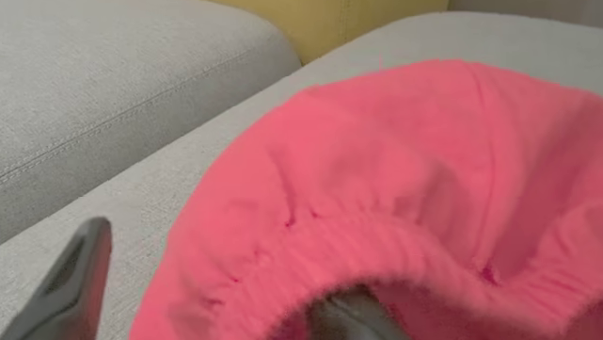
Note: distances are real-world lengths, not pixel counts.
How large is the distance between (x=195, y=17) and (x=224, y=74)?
12.4 centimetres

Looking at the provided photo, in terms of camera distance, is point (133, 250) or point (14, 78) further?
point (14, 78)

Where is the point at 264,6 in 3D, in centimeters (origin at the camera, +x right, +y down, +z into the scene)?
(-5.5, -23.8, 68.5)

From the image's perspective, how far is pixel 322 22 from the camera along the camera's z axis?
658 millimetres

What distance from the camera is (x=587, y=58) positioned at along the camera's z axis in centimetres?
42.7

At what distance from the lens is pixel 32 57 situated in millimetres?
485

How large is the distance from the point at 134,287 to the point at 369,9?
0.56 m

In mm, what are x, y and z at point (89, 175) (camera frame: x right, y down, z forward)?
(-201, 4, 411)

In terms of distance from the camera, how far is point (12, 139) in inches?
15.12

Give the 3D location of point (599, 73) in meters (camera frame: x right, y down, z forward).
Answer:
(0.222, -0.072, 0.401)

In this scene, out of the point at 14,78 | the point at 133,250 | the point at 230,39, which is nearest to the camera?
the point at 133,250

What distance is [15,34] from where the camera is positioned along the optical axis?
0.54 metres

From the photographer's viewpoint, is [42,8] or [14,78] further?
[42,8]

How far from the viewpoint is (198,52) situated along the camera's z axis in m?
0.53

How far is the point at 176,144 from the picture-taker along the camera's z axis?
35.3 centimetres

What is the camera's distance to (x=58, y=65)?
473 mm

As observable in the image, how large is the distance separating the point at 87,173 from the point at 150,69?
0.475ft

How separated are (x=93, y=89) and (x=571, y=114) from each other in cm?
42.3

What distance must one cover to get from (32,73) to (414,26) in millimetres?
407

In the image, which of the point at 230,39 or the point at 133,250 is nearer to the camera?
the point at 133,250

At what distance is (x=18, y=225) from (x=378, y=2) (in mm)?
537

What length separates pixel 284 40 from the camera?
645 millimetres

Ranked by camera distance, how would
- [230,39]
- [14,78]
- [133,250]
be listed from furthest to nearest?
[230,39], [14,78], [133,250]
